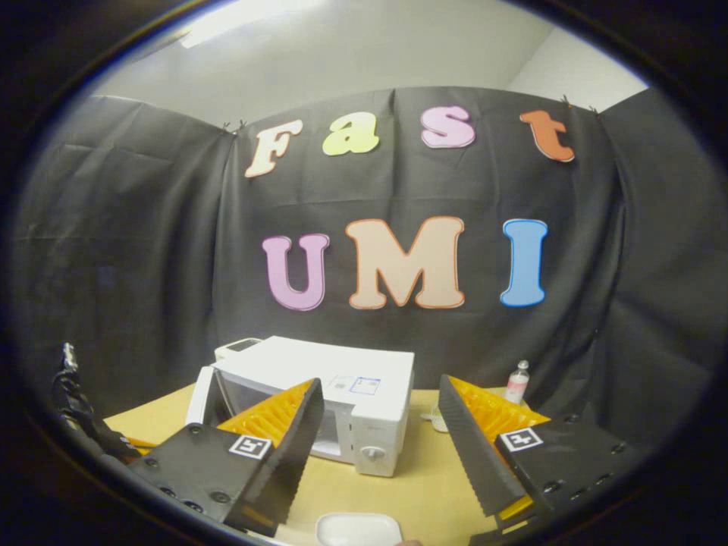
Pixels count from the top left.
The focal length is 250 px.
> I need to know if the point at <280, 292> is closer than 20 in to the camera. Write 1 for yes and 0 for no.
0
> I need to know if the point at <372, 380> is closer than 8 in to the camera. Write 1 for yes and 0 for no.
0
> I need to know if the point at <552, 296> is closer than 19 in to the camera. Write 1 for yes and 0 for no.
0
> I need to know if the point at <523, 303> is closer than 50 in to the camera. Write 1 for yes and 0 for no.
1
> I need to know if the point at <243, 271> is closer than 65 in to the camera. Write 1 for yes and 0 for no.
1
> I need to know if the point at <176, 198> is closer than 50 in to the camera. Write 1 for yes and 0 for no.
1
> Is it more than 30 in from the camera to the point at <271, 355>? Write 1 for yes and 0 for no.
0
> Compute the norm of the vector from the point at <280, 292> to the point at <523, 303>. Give it in inches. Leave out the unit.
32.9
